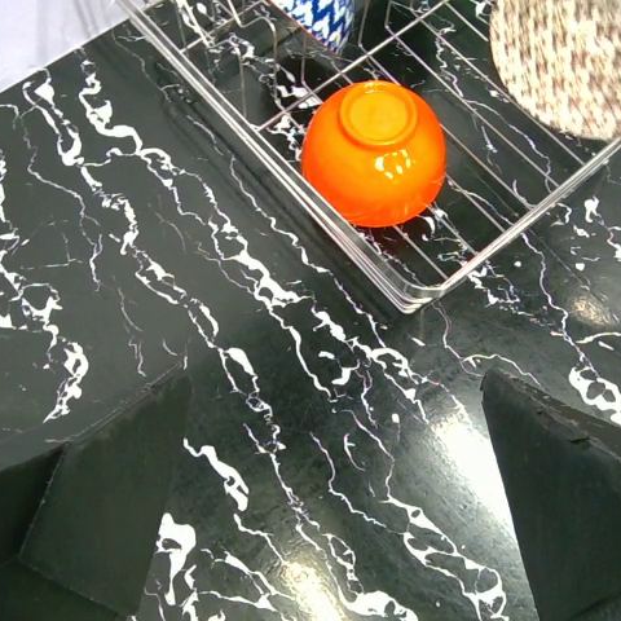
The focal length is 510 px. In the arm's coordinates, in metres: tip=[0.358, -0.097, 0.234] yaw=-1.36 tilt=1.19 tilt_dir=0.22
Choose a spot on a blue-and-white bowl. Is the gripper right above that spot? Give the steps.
Blue-and-white bowl: at (326, 20)
Going straight down, the gripper lands at: (349, 443)
Error right in the image ≈ -0.017 m
Error up in the image ≈ 0.286 m
Image right, in the arm's axes = (cos(yaw), sin(yaw)) = (cos(-1.36), sin(-1.36)) = (0.209, -0.978)
Image up, in the arm's axes = (-sin(yaw), cos(yaw)) = (0.978, 0.209)
Move = error right * image right + error up * image up = -0.017 * (0.209, -0.978) + 0.286 * (0.978, 0.209) = (0.276, 0.076) m
New position = tip + move = (0.358, -0.097) + (0.276, 0.076) = (0.634, -0.021) m
Length of the move = sqrt(0.276^2 + 0.076^2) = 0.286 m
Lined up (within 0.02 m)? 0.286 >= 0.02, so no
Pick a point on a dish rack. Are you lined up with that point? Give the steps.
Dish rack: at (263, 74)
Going straight down, the gripper lands at: (349, 443)
Error right in the image ≈ -0.079 m
Error up in the image ≈ 0.322 m
Image right, in the arm's axes = (cos(yaw), sin(yaw)) = (cos(-1.36), sin(-1.36)) = (0.209, -0.978)
Image up, in the arm's axes = (-sin(yaw), cos(yaw)) = (0.978, 0.209)
Move = error right * image right + error up * image up = -0.079 * (0.209, -0.978) + 0.322 * (0.978, 0.209) = (0.298, 0.145) m
New position = tip + move = (0.358, -0.097) + (0.298, 0.145) = (0.656, 0.048) m
Length of the move = sqrt(0.298^2 + 0.145^2) = 0.331 m
Lined up (within 0.02 m)? 0.331 >= 0.02, so no
